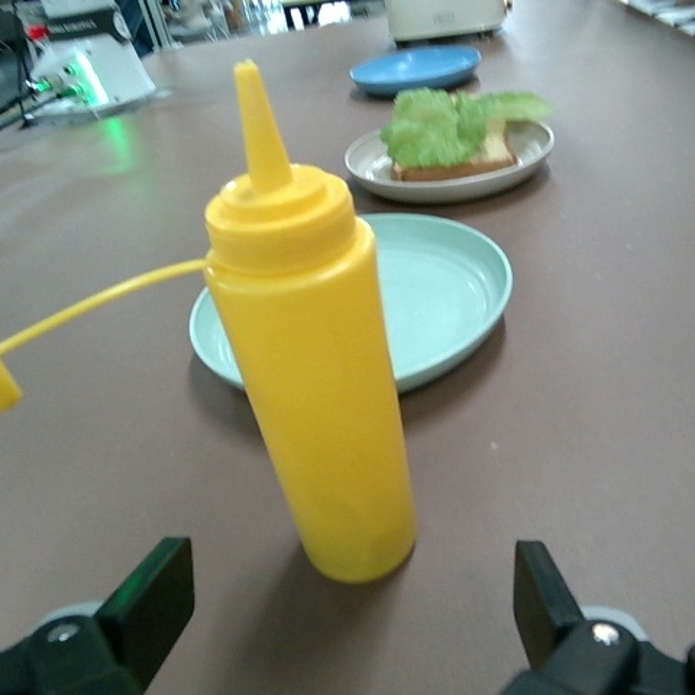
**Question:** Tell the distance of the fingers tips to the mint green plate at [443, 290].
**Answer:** approx. 8.9 in

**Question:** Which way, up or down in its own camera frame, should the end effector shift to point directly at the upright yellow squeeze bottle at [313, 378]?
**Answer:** up

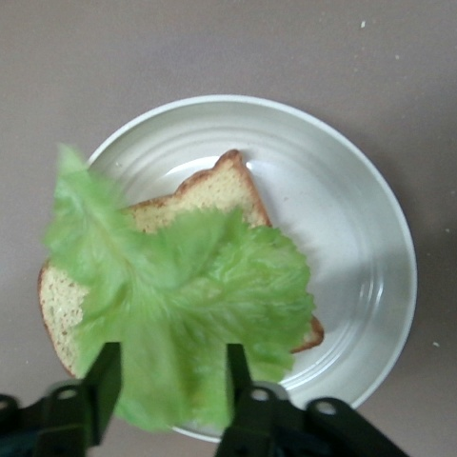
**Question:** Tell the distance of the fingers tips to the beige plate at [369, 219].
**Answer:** approx. 4.7 in

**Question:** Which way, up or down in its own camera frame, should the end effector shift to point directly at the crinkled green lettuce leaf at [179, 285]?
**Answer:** up

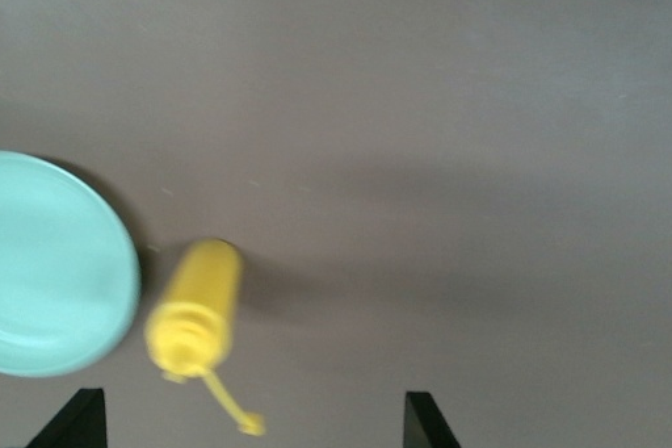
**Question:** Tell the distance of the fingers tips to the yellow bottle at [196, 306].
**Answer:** approx. 6.2 in

